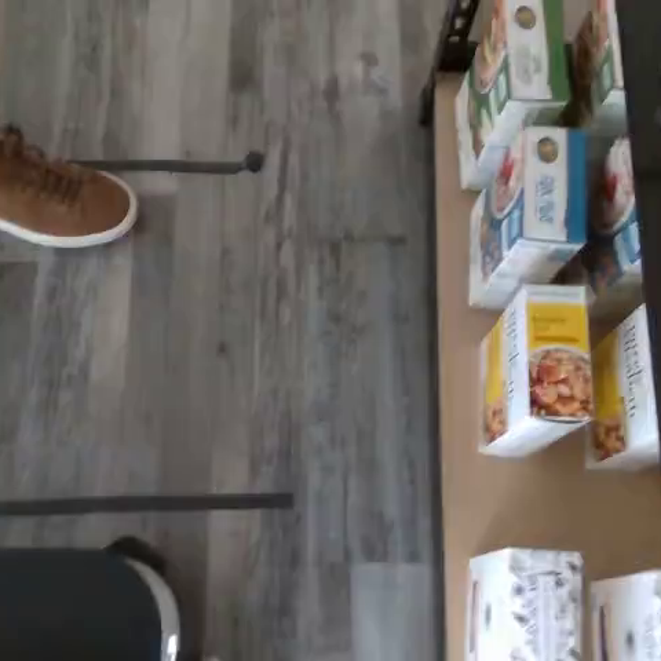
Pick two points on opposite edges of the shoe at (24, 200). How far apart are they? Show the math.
Actual span: about 11.6 cm
Opposite edges: (13, 234), (42, 152)
Span in the image = sqrt((42 - 13)^2 + (234 - 152)^2) = 87 px
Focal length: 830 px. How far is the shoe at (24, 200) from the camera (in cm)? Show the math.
Distance = focal length * actual span / span in the image = 830 * 11.6 / 87 = 110.7 cm
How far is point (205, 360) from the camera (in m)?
1.091
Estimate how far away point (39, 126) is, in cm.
121.0
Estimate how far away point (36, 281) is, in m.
1.133
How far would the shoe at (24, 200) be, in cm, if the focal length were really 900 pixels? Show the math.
Distance = focal length * actual span / span in the image = 900 * 11.6 / 87 = 120.0 cm
